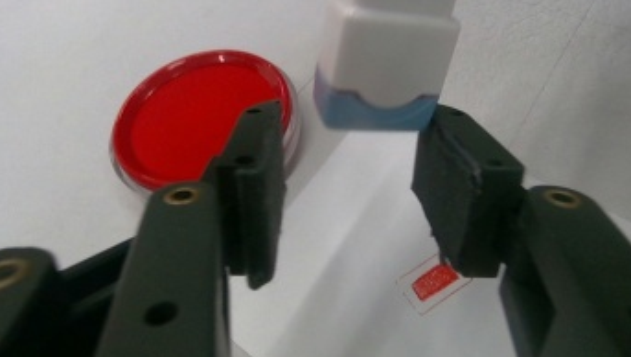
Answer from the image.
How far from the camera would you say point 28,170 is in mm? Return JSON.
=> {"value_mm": 180}
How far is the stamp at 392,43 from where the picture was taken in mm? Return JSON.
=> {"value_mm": 83}
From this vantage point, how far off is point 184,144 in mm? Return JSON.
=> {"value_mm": 159}
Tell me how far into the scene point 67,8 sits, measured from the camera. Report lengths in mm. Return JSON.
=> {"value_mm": 250}
